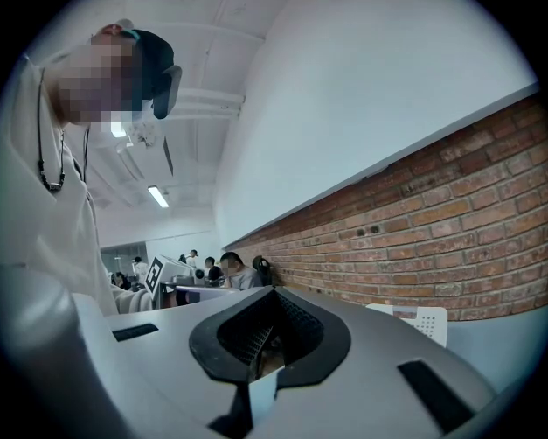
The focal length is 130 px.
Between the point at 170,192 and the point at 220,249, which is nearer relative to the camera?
the point at 170,192

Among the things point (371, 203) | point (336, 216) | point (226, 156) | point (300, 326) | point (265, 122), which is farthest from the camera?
point (226, 156)

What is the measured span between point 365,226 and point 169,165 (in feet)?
9.775

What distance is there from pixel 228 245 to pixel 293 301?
3.103m

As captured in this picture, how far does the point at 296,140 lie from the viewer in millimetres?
645

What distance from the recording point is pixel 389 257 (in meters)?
0.446

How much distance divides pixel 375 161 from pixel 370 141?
0.240 ft

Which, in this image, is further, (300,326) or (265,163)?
(265,163)

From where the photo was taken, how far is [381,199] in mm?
459

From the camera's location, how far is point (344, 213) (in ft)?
2.045

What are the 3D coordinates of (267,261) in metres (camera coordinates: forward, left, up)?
(1.478, 0.070, -0.479)

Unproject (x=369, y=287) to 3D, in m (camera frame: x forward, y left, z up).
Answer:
(0.524, -0.469, -0.332)

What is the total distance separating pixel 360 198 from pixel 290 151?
448 mm

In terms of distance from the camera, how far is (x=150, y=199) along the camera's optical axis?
3319mm

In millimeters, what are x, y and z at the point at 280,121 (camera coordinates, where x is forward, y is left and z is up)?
(735, -39, 623)

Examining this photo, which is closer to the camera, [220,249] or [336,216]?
[336,216]

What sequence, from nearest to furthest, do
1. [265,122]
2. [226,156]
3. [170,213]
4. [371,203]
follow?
[371,203] < [265,122] < [226,156] < [170,213]

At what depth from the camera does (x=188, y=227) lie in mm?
3917

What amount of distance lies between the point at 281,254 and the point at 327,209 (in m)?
0.650

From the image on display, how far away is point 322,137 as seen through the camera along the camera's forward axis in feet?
1.686

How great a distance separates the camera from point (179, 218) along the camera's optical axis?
12.672 ft

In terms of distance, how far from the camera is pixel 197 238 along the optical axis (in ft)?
13.027

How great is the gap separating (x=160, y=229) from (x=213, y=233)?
180.9 cm
